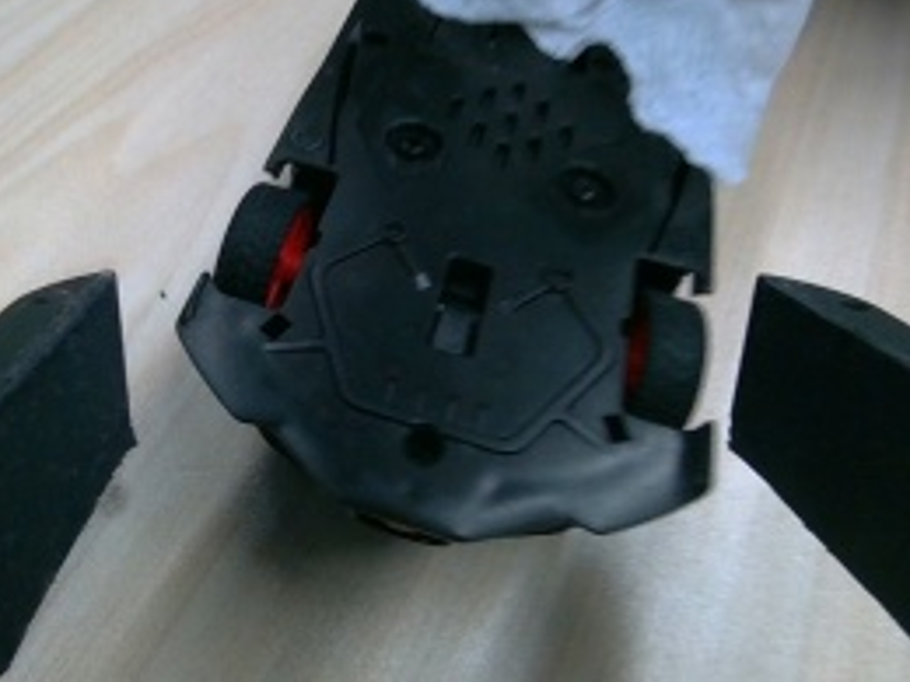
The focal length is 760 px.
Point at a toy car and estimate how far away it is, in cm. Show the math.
Location: (439, 323)
Edges: (269, 158), (692, 398)
Apparent size = √((692 − 269)² + (398 − 158)²) = 486 px
Real size ≈ 5.8 cm
Distance = focal length × real size / apparent size = 760 × 5.8 / 486 = 9.1 cm
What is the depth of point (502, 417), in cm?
8.0
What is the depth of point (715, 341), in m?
0.14
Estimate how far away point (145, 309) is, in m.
0.14
